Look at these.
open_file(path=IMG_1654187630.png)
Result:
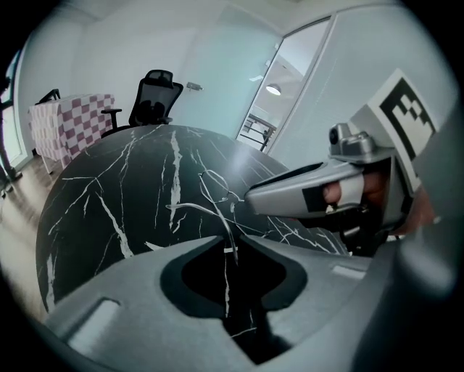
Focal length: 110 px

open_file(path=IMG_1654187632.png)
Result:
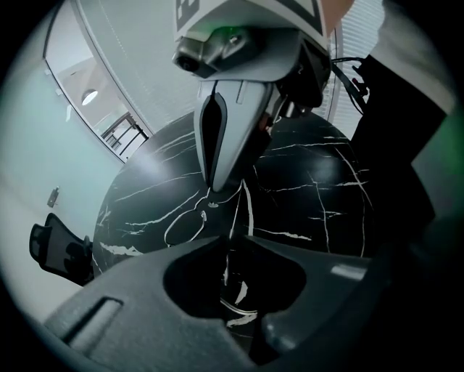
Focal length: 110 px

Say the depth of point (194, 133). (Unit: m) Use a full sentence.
Point (194, 133) appears at a camera distance of 0.303 m.

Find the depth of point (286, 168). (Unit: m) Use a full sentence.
Point (286, 168) is at a depth of 0.158 m.

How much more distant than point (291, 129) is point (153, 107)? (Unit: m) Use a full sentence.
How much farther point (153, 107) is than point (291, 129) from the camera: 0.305 m.

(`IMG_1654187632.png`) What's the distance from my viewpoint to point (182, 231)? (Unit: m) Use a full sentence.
The camera depth at point (182, 231) is 0.147 m.

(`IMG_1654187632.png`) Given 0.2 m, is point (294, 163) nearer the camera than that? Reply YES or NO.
YES

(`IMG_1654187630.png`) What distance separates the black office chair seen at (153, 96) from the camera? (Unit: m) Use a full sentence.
The black office chair seen at (153, 96) lies at roughly 0.850 m from the camera.

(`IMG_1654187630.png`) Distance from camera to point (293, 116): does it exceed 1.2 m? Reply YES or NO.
NO

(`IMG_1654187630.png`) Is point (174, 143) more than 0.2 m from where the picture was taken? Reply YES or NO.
YES

